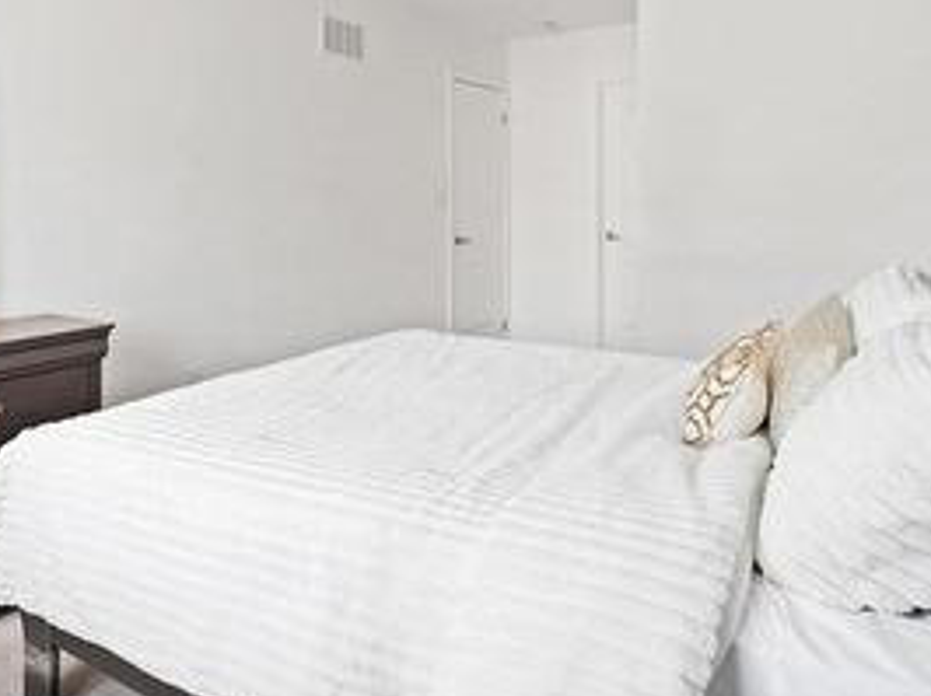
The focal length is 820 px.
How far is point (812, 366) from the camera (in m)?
1.710
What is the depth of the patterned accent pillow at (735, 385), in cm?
175.6
